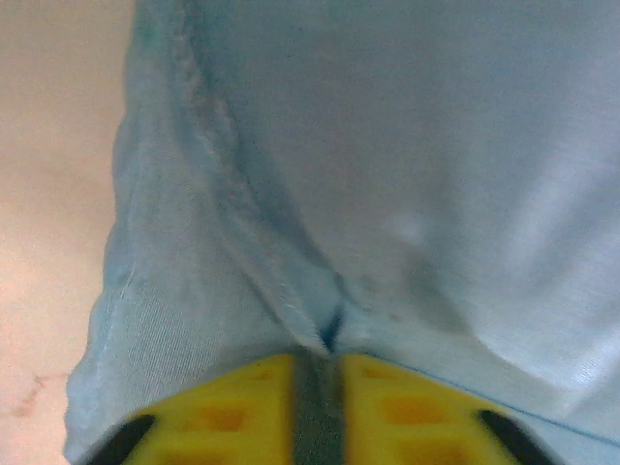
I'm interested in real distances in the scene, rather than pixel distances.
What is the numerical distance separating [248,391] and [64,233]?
0.214ft

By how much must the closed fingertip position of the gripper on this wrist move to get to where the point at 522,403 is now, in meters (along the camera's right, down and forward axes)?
(0.052, 0.008, 0.001)

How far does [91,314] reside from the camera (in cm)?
10.8

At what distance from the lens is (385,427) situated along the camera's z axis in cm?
6.0

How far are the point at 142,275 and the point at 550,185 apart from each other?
0.298 feet

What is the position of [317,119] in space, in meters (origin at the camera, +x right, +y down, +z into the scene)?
(0.001, -0.022, 0.074)

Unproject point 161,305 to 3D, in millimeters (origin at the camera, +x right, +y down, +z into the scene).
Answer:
(-36, 18, 92)

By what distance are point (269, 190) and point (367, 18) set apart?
0.123ft

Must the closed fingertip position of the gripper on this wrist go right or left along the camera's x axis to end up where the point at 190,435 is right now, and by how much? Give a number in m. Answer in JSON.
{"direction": "left", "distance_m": 0.020}

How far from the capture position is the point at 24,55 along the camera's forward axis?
0.262 ft

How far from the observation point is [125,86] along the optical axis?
8.0 centimetres

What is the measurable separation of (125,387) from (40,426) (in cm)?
6.8

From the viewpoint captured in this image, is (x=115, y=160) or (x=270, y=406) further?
(x=115, y=160)

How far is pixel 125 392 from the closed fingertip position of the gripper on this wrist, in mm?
53

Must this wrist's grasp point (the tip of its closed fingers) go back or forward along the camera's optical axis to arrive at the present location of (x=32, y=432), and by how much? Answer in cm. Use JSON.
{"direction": "forward", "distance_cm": 4.6}

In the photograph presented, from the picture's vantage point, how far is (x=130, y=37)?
0.075 meters

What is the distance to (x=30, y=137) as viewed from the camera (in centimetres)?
8.8

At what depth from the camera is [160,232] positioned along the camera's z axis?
0.282 ft

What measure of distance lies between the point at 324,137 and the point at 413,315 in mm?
45

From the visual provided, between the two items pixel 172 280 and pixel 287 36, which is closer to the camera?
pixel 287 36

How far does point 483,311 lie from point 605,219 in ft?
0.099

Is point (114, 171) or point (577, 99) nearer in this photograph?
point (577, 99)

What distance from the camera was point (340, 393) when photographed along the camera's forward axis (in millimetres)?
90

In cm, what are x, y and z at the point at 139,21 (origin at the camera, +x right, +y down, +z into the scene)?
(-3.4, -4.1, 7.4)

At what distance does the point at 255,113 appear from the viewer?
76 mm
